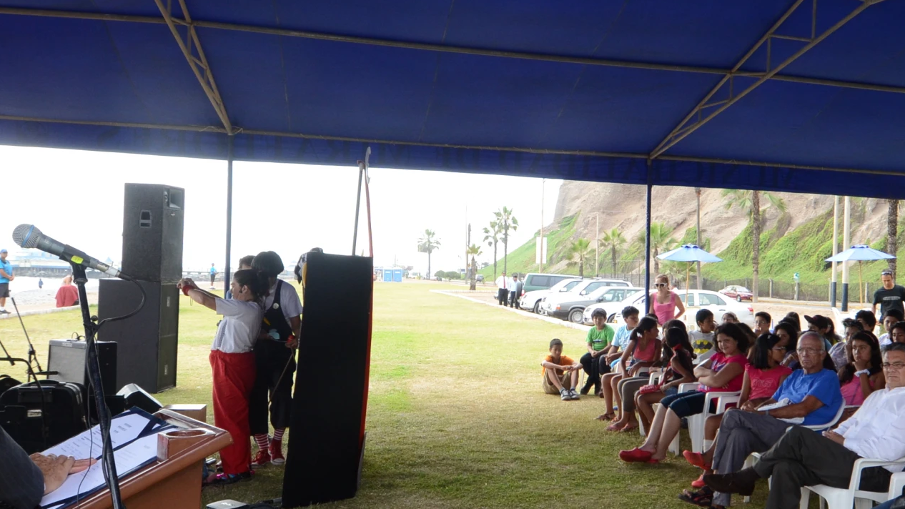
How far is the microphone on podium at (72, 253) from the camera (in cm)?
165.3
